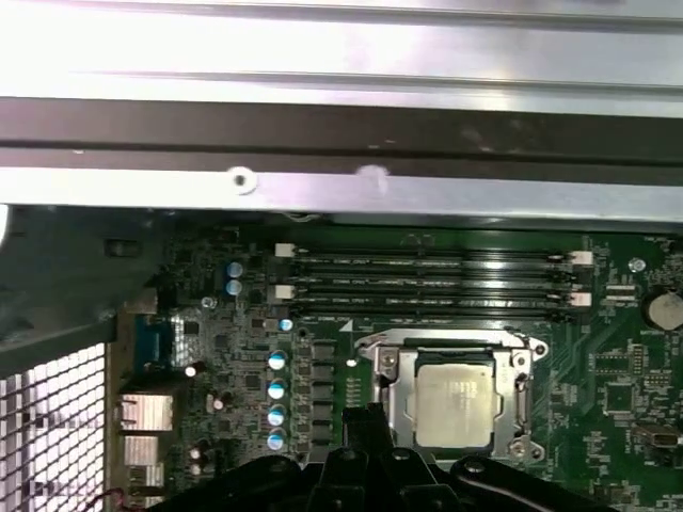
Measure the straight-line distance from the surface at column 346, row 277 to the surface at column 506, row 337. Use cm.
roughly 9.0 centimeters
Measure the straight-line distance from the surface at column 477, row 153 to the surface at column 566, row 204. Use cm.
roughly 1.8 centimeters
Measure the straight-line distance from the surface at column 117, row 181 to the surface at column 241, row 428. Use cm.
roughly 18.0 centimeters
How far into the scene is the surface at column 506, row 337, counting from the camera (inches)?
roughly 8.7 inches
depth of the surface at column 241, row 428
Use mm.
roughly 222 millimeters
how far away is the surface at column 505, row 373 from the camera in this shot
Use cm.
roughly 21.7 centimeters
